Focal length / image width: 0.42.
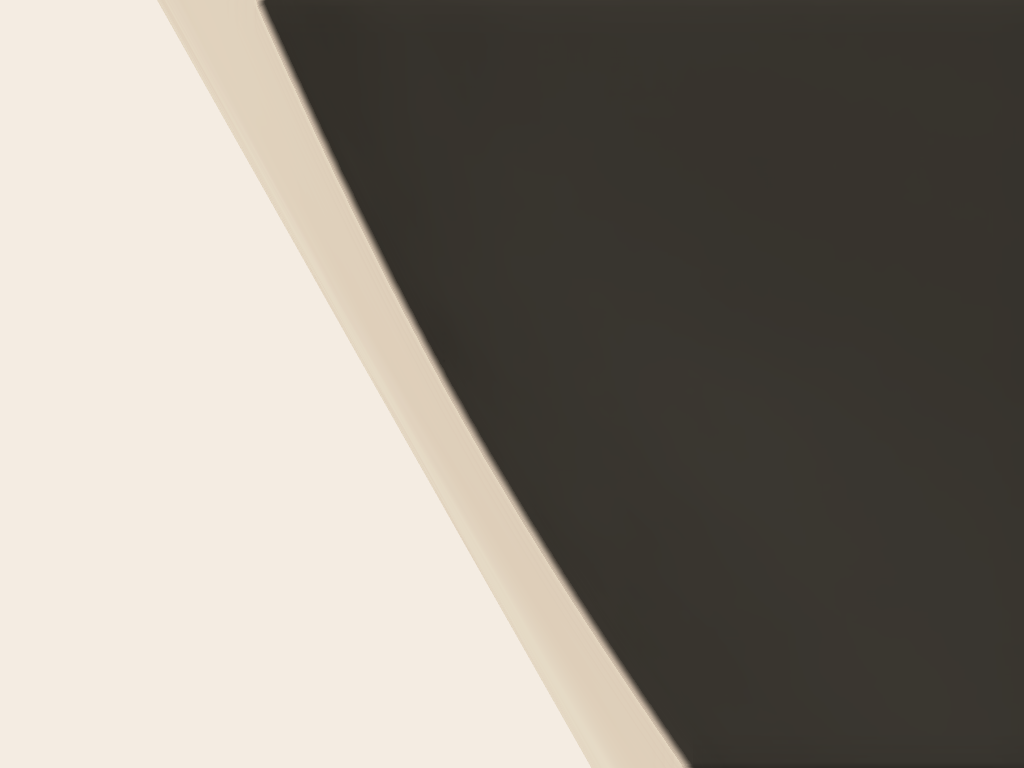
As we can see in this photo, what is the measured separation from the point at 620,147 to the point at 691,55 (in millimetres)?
30

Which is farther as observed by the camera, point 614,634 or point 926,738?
point 614,634

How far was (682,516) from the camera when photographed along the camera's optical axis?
0.624 feet

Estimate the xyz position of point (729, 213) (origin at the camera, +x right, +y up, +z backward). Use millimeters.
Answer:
(47, 37, -98)

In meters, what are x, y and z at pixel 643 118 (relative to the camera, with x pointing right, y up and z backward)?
(0.031, 0.062, -0.106)

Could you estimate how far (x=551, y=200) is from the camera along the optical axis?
0.16m

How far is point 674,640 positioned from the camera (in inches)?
11.23

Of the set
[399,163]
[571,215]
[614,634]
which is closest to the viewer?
[571,215]

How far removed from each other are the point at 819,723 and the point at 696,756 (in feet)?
0.97

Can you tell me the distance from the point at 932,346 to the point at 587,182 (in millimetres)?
94

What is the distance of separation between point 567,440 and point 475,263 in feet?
0.39

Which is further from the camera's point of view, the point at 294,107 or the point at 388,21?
the point at 388,21

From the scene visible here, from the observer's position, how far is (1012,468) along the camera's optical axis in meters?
0.07

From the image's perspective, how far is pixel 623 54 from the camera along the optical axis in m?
0.10

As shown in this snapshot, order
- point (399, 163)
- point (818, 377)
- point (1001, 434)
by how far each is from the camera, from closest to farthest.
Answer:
point (1001, 434)
point (818, 377)
point (399, 163)

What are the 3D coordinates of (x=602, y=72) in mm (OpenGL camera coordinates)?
(22, 75, -110)

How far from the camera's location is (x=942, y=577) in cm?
9.7

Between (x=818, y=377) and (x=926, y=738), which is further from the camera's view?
(x=926, y=738)

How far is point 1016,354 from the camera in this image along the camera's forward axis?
0.07 m

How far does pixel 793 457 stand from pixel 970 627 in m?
0.05

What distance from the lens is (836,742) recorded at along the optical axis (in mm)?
171

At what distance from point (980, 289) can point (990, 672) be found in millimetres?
89

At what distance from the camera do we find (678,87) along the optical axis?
0.309ft
